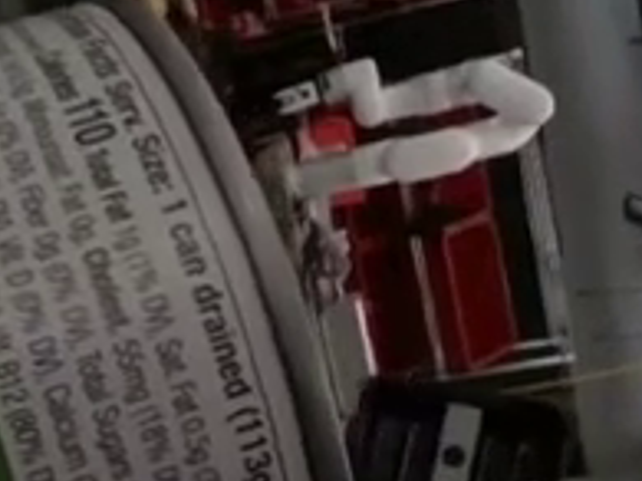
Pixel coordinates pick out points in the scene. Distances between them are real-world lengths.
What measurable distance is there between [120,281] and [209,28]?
3340mm

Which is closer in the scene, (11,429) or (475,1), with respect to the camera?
(11,429)

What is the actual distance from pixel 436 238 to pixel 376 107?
1556 millimetres

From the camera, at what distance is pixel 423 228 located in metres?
4.245

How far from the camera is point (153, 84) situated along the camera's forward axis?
10.0cm

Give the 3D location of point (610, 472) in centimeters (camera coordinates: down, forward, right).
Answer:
(108.1, 519.3, 130.4)

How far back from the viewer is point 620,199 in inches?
197.89

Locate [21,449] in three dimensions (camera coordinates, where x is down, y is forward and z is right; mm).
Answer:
(17, 85, -25)

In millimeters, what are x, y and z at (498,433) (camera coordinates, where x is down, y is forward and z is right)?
(53, 303, 47)

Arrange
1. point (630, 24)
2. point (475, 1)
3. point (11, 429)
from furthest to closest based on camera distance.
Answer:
point (630, 24) → point (475, 1) → point (11, 429)

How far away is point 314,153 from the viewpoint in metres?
2.802

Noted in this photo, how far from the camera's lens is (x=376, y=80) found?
2.744m

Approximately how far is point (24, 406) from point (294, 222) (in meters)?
2.611

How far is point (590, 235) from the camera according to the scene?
5043mm

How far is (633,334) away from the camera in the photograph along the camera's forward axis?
16.783ft

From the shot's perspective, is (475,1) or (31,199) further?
(475,1)

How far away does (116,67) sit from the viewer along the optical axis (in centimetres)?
10.1

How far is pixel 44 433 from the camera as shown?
8.6 centimetres

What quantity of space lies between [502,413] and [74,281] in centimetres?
23.1

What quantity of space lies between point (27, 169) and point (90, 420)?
2.3 cm

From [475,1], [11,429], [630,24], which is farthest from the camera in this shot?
[630,24]

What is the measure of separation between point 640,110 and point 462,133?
8.269 ft
